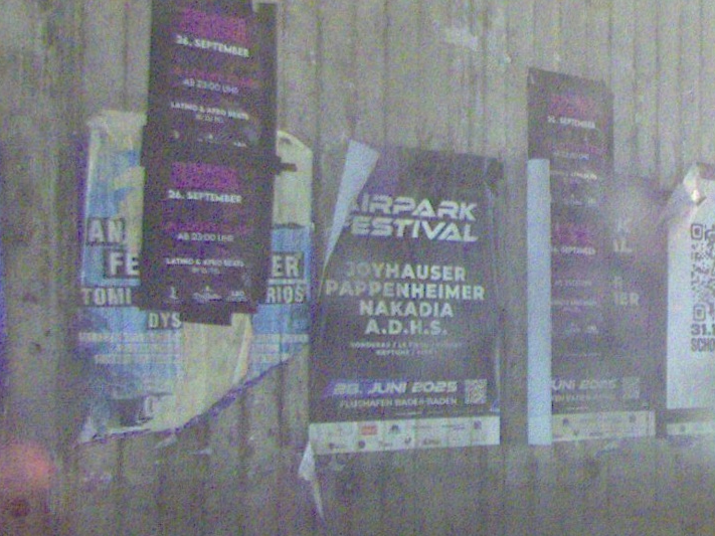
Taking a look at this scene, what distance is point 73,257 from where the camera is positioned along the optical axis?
256 centimetres

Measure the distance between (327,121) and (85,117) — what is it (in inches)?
24.3

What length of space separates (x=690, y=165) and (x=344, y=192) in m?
1.26

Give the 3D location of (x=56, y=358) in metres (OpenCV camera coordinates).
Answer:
(-0.70, 0.21, 2.51)

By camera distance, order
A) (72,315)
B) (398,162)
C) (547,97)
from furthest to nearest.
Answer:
(547,97)
(398,162)
(72,315)

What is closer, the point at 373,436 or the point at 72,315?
the point at 72,315

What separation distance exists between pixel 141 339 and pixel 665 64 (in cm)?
191

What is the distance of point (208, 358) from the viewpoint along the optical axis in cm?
266

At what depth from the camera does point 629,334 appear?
3.19 meters

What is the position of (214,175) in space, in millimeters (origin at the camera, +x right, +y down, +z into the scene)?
(-358, -228, 2694)

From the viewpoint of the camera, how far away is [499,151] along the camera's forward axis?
3.02 meters

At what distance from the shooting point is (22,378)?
2517 millimetres

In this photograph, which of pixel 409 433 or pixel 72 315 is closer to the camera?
pixel 72 315

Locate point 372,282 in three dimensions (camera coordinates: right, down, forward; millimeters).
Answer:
(48, 40, 2841)

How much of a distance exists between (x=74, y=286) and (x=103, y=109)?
43cm

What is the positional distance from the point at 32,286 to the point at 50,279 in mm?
45

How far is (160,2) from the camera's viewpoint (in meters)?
2.61

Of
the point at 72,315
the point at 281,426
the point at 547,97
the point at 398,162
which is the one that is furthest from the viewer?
the point at 547,97

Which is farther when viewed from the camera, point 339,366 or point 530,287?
point 530,287

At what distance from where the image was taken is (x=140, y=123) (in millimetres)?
2600

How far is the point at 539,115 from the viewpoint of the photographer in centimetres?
309

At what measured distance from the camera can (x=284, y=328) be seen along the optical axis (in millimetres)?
2722

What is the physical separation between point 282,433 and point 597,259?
3.83 ft
